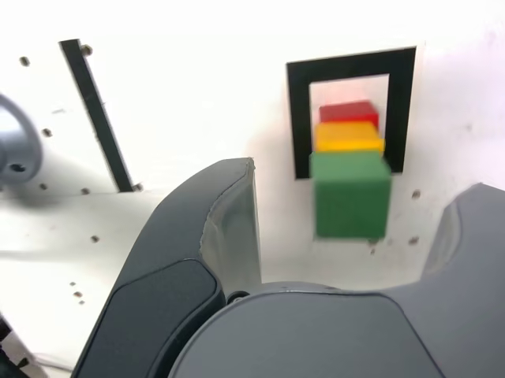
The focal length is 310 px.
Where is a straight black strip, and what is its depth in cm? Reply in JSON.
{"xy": [71, 46], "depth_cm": 26.3}
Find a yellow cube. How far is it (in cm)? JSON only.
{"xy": [357, 135], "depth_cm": 20.0}
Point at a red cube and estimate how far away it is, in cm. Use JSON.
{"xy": [361, 110], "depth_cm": 23.0}
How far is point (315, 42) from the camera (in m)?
0.24
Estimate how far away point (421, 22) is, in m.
0.22
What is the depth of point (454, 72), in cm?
23.3
